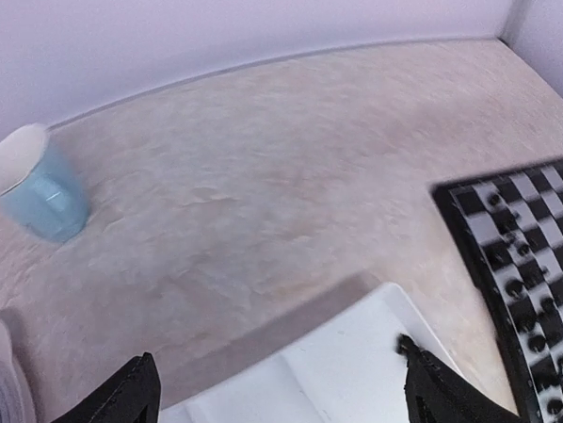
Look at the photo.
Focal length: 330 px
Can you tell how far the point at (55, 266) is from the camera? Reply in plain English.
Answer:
29.2cm or so.
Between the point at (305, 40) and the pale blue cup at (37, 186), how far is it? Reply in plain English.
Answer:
Around 44.2cm, point to point.
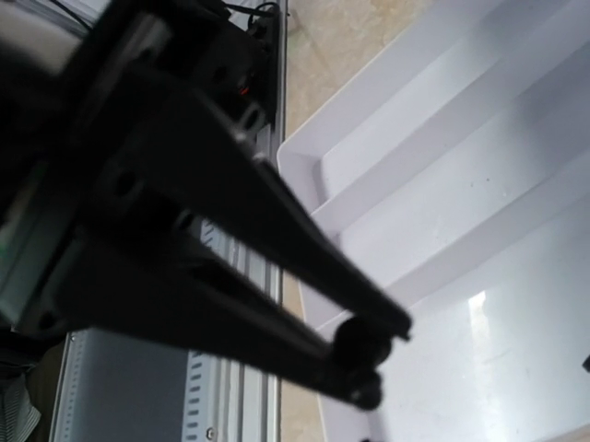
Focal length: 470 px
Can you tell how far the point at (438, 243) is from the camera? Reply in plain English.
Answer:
26.7cm or so.
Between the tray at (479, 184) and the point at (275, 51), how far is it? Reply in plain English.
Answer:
Around 34.5cm, point to point.
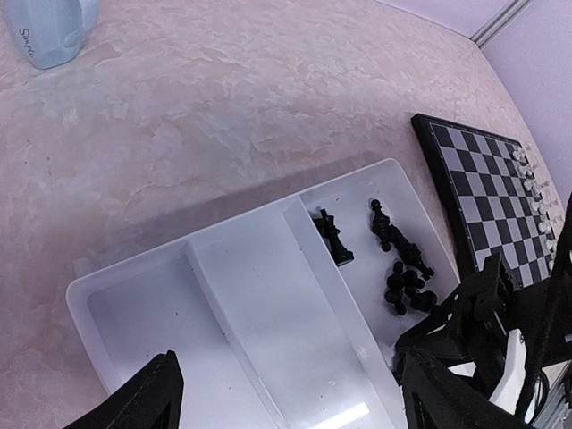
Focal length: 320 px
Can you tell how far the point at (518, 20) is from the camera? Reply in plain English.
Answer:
53.3cm or so.
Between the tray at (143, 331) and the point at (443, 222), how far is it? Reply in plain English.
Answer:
Around 29.7cm, point to point.
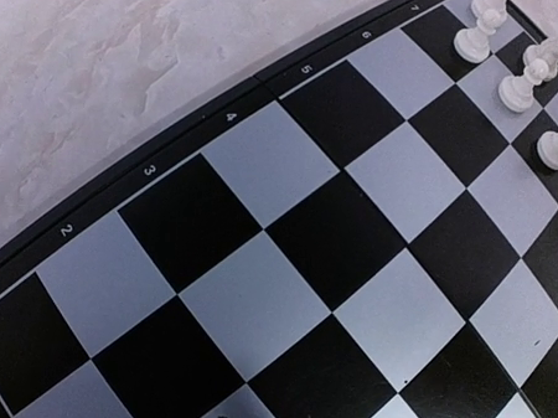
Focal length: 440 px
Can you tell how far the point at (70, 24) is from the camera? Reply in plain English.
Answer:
16.5cm or so.
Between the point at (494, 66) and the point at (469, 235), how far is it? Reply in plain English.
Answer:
Around 7.9cm, point to point.
